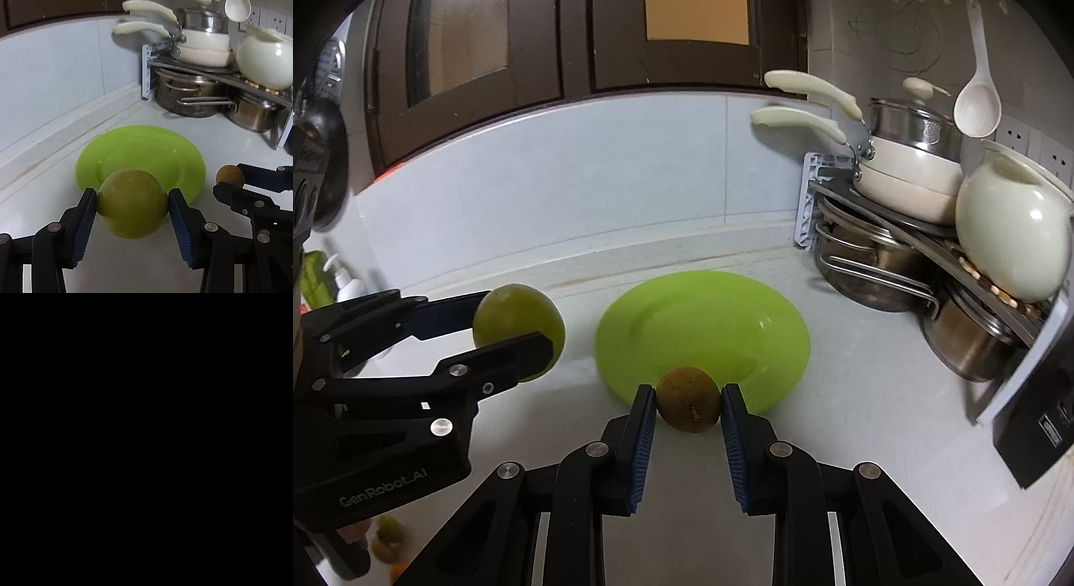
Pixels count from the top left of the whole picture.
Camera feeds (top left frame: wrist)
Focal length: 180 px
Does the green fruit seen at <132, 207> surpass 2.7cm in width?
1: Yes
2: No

1

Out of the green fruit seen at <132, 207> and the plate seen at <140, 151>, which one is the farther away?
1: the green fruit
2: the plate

2

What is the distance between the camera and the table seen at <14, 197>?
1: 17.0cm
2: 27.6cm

2

